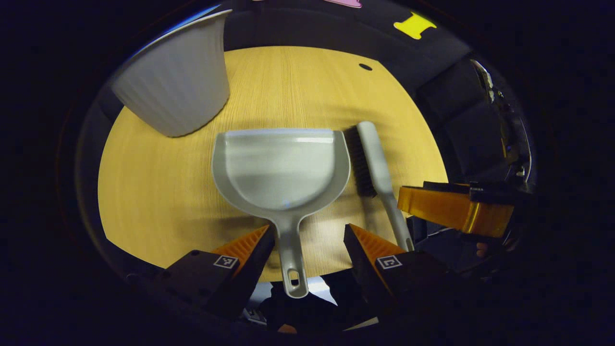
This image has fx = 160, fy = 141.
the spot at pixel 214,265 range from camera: 6.0 cm
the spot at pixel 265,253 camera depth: 10.9 cm
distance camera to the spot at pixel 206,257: 6.6 cm
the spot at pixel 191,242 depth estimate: 13.8 cm
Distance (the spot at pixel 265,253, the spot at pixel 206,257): 5.3 cm
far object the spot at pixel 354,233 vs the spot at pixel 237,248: The spot at pixel 354,233
